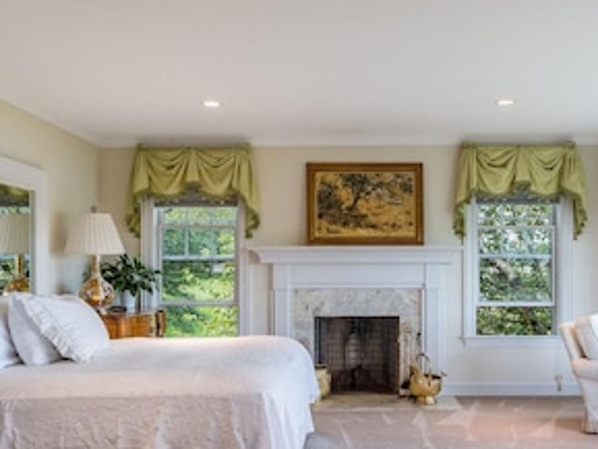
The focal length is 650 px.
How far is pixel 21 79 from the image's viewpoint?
4491 mm

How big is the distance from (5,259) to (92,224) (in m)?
0.89

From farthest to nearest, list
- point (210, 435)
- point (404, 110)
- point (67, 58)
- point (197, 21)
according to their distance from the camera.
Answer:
point (404, 110) > point (67, 58) > point (197, 21) > point (210, 435)

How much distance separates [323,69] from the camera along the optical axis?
13.6ft

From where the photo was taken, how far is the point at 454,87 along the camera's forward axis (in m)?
4.53

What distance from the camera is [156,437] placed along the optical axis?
9.53ft

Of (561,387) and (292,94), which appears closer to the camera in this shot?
(292,94)

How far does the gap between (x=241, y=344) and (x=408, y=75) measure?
2.05 m

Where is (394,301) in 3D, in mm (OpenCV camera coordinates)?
(911, 732, 6062)

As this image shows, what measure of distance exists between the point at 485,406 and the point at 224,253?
2807mm

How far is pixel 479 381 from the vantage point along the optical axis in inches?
237

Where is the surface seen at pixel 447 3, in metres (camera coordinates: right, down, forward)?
(0.71, -1.03, 3.13)

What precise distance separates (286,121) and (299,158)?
766 mm

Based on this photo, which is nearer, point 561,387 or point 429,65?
point 429,65

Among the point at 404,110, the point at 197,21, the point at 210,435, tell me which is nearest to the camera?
the point at 210,435

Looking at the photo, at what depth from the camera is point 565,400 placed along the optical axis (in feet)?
18.7

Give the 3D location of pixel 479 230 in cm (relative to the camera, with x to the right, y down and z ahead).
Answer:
(175, 7, 620)

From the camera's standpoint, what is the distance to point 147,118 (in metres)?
5.53

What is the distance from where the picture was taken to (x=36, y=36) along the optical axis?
3.68 metres

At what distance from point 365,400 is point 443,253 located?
5.08 feet

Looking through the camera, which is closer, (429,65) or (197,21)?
(197,21)

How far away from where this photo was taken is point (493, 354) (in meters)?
6.03

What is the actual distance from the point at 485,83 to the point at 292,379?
2.39 meters
